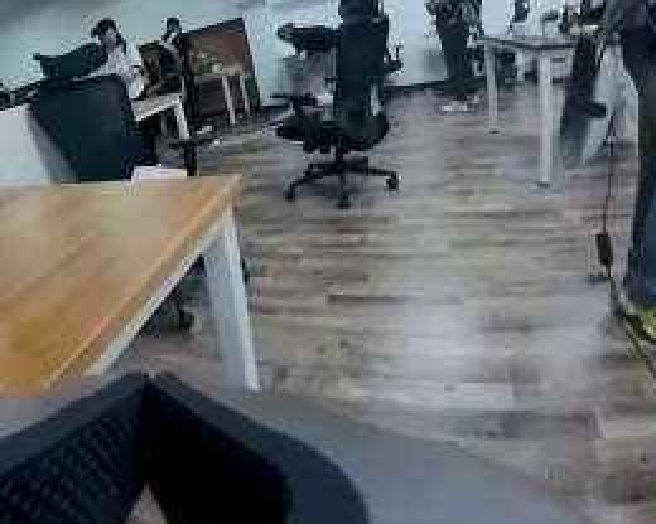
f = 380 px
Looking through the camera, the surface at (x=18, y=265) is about 39 centimetres away.
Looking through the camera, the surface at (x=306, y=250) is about 190 centimetres away.
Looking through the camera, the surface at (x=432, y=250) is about 181 centimetres away.
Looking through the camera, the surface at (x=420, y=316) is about 146 centimetres away.
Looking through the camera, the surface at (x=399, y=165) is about 275 centimetres away.
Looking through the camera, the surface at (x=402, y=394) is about 118 centimetres away.
